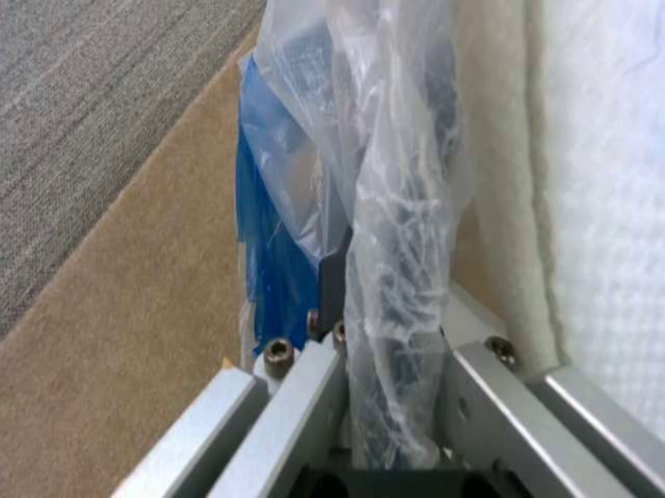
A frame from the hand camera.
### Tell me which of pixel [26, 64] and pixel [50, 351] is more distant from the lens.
pixel [26, 64]

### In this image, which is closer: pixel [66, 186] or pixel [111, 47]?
pixel [66, 186]

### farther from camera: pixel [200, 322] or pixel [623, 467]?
pixel [200, 322]

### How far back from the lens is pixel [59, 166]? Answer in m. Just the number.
0.480

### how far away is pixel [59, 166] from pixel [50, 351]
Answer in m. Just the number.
0.203

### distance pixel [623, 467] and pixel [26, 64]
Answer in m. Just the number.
0.730

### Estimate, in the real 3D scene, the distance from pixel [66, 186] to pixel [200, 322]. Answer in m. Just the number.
0.244

